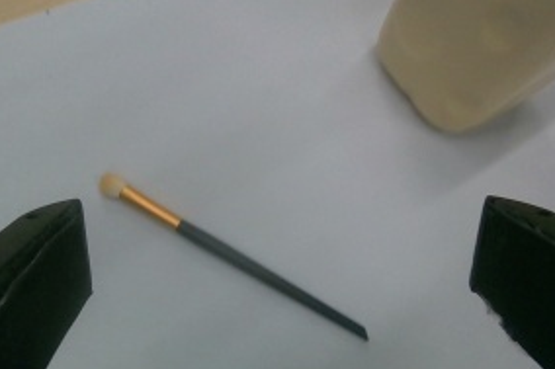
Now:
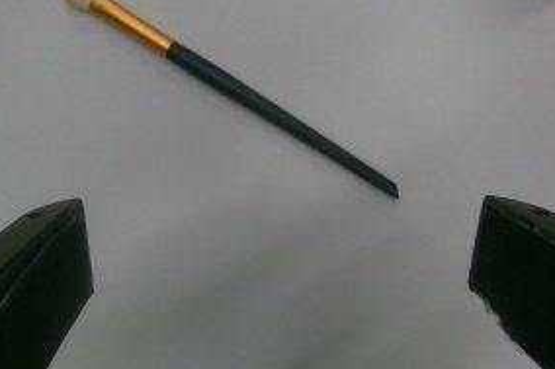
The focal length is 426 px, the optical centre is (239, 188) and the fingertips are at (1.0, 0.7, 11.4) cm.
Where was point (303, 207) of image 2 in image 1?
[289, 351]
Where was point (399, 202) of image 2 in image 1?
[369, 343]
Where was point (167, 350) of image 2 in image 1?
out of view
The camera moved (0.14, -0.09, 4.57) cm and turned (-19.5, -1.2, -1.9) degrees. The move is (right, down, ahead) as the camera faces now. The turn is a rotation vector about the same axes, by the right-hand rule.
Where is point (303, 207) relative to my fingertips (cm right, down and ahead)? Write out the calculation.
In image 1: (289, 351)
Lens distortion: small, but the point shifts too little to triangulate reliably
Depth ≈ 17.1 cm
Right of the camera = (x - centre x) · depth / focal length = (303 - 239) · 17.1 / 426 = 2.6 cm
Down from the camera = (y - centre y) · depth / focal length = (207 - 188) · 17.1 / 426 = 0.8 cm
From the fingertips = (right, down, depth) - fingertips = (2.6, 0.8, 17.1) - (1.0, 0.7, 11.4) = (1.6, 0.1, 5.7) cm
Is that point where the fingertips would close? no
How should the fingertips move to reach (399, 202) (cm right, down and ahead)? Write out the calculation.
In image 1: (369, 343)
Lens distortion: small
Without the rotation = (369, 343) rotated by (19.5, 1.2, 1.9) degrees = (368, 196)
Parallax in x = 368 - 399 = -31 px
Pixels from centre = 368 - 239 = 129 px
Depth = (focal length · move right - pixels from centre · move ahead) / parallax = (426 · 0.14 - 129 · 4.57) / (-31) = (59.64 - 589.53) / (-31) = -529.89 / (-31) = 17.1 cm
Right of the camera = (x - centre x) · depth / focal length = (399 - 239) · 17.1 / 426 = 6.4 cm
Down from the camera = (y - centre y) · depth / focal length = (202 - 188) · 17.1 / 426 = 0.6 cm
From the fingertips = (right, down, depth) - fingertips = (6.4, 0.6, 17.1) - (1.0, 0.7, 11.4) = (5.4, -0.1, 5.7) cm
Is that point where the fingertips would close? no
